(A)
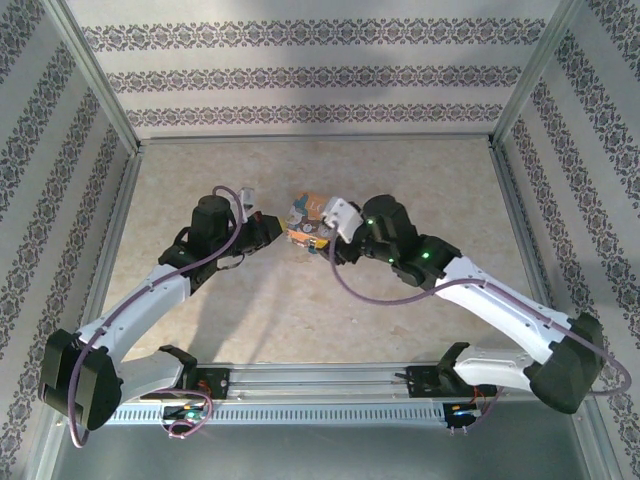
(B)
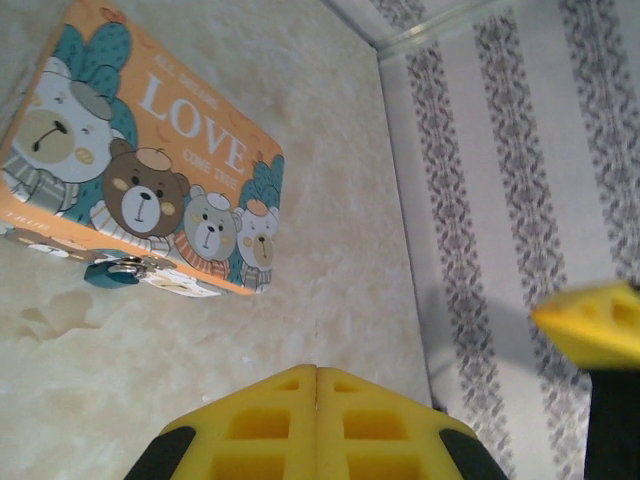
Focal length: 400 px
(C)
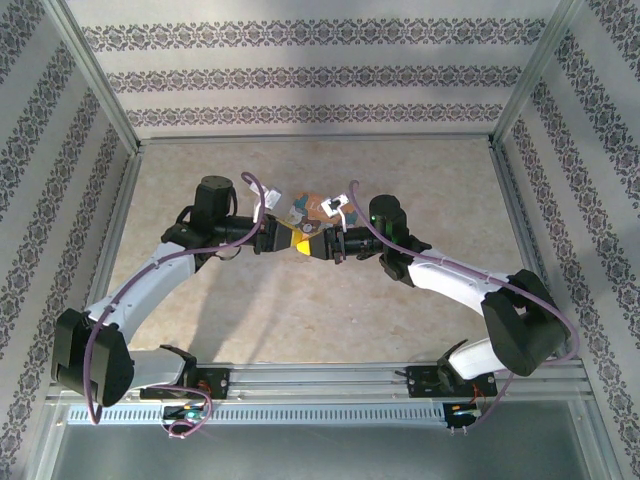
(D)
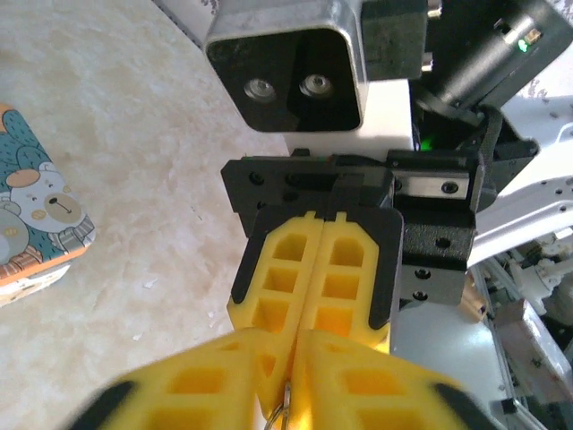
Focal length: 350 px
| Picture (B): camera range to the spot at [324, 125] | 0.548 metres |
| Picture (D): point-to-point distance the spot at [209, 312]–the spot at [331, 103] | 0.312 metres |
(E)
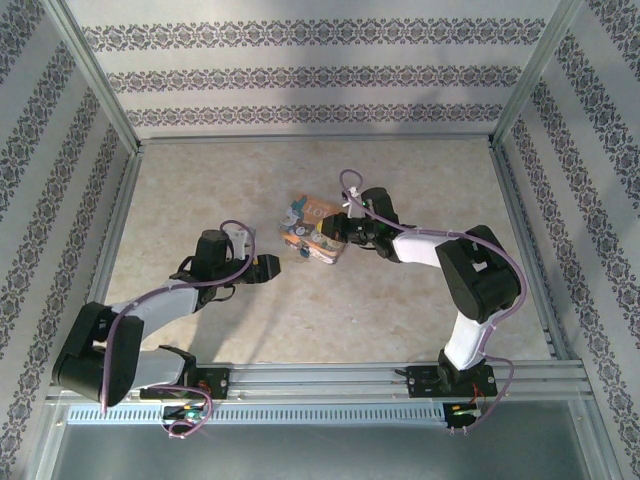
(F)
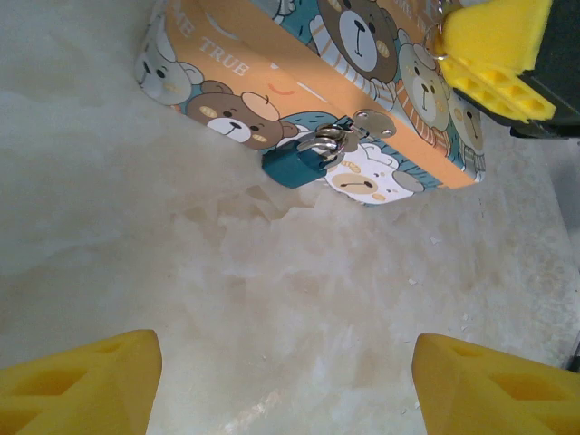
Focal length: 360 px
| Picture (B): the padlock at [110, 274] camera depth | 0.243 metres |
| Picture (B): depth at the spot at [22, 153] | 0.170 metres |
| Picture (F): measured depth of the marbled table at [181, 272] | 0.150 metres |
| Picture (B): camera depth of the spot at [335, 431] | 0.063 metres |
